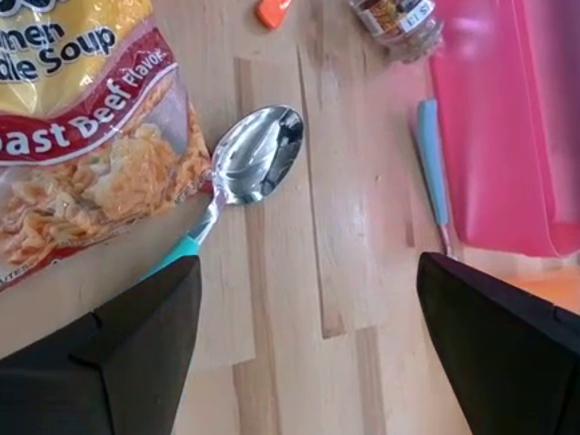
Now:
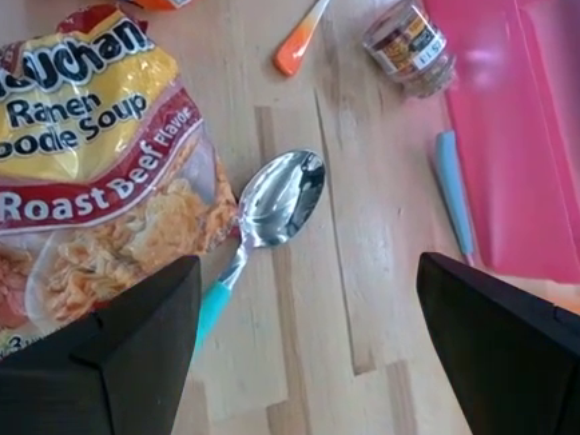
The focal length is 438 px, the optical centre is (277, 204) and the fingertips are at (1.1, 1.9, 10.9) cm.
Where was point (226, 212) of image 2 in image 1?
[198, 165]
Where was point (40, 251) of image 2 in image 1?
out of view
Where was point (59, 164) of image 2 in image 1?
[15, 96]
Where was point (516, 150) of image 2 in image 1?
[497, 122]
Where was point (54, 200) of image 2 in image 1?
[8, 134]
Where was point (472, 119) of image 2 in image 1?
[455, 89]
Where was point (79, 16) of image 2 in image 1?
out of view
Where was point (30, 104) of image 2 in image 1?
out of view
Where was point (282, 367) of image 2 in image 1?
[250, 326]
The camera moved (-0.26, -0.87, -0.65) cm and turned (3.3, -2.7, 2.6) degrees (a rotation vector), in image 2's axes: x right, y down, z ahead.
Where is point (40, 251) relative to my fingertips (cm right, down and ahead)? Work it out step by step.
Same point in image 1: out of view, so can't triangulate
Depth by eye ≈ 14.0 cm
Right of the camera = (x − centre x) × depth ÷ focal length = (40 − 277) × 14.0 ÷ 438 = -7.6 cm
Down from the camera = (y − centre y) × depth ÷ focal length = (251 − 204) × 14.0 ÷ 438 = 1.5 cm
Offset = (right, down, depth) − fingertips = (-7.6, 1.5, 14.0) − (1.1, 1.9, 10.9) = (-8.7, -0.4, 3.1) cm
Would closing now pinch that exact spot? no
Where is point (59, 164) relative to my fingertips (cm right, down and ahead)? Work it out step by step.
Same point in image 1: (15, 96)
Lens distortion: small
With the camera's turn undone = (15, 96) rotated by (-3.3, 2.7, -2.6) degrees = (41, 136)
Shift in y = 136 − 164 = -28 px
Pixels from centre = 136 − 204 = -68 px
Depth = (focal length × move down − pixels from centre × move ahead) ÷ shift = (438 × (-0.87) − (-68) × (-0.65)) ÷ (-28) = (-381.06 − 44.2) ÷ (-28) = -425.26 ÷ (-28) = 15.2 cm
Right of the camera = (x − centre x) × depth ÷ focal length = (59 − 277) × 15.2 ÷ 438 = -7.6 cm
Down from the camera = (y − centre y) × depth ÷ focal length = (164 − 204) × 15.2 ÷ 438 = -1.4 cm
Offset = (right, down, depth) − fingertips = (-7.6, -1.4, 15.2) − (1.1, 1.9, 10.9) = (-8.7, -3.3, 4.3) cm
Would closing now pinch that exact spot? no
